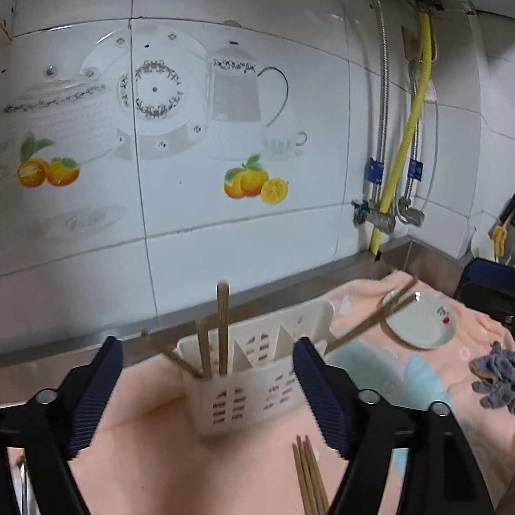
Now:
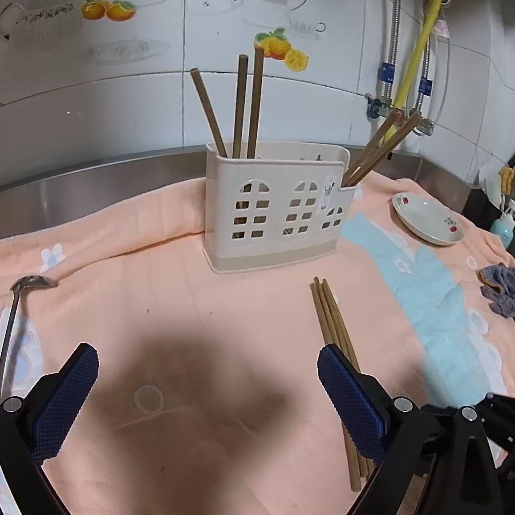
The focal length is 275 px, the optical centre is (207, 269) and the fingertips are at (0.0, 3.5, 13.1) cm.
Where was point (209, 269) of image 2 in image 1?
[194, 439]
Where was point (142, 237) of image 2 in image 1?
[128, 411]
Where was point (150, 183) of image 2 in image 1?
[129, 360]
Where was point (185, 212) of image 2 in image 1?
[166, 384]
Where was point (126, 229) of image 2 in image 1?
[113, 407]
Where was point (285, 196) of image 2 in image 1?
[262, 388]
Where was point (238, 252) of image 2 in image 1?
[220, 429]
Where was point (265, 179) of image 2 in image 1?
[239, 385]
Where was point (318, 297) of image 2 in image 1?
[299, 458]
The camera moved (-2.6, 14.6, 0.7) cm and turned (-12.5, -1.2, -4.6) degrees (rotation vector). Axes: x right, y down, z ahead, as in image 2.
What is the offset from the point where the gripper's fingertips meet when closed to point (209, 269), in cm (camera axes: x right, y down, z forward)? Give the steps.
Match in image 1: (194, 439)
Lens distortion: too large to triangulate
Depth by eye ≈ 33.5 cm
Right of the camera = (x − centre x) × depth / focal length = (209 − 207) × 33.5 / 275 = 0.2 cm
Down from the camera = (y − centre y) × depth / focal length = (269 − 269) × 33.5 / 275 = 0.0 cm
From the fingertips = (right, down, depth) − fingertips = (0.2, 0.0, 33.5) − (0.0, 3.5, 13.1) = (0.2, -3.5, 20.4) cm
If I closed now, would that point be between the fingertips? no
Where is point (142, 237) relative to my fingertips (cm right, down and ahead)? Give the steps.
Match in image 1: (128, 411)
Lens distortion: too large to triangulate
Depth by eye ≈ 33.9 cm
Right of the camera ≈ -8.2 cm
Down from the camera ≈ -4.0 cm
From the fingertips = (right, down, depth) − fingertips = (-8.2, -4.0, 33.9) − (0.0, 3.5, 13.1) = (-8.2, -7.5, 20.8) cm
If I closed now, would that point be between the fingertips? no
